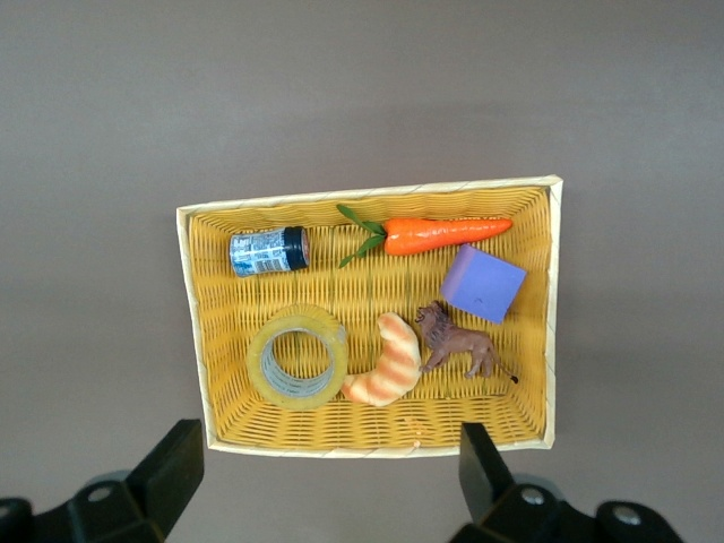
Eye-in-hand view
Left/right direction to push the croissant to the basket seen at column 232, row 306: left.
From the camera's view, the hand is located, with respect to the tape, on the right.
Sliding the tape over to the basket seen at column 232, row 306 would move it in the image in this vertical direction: up.
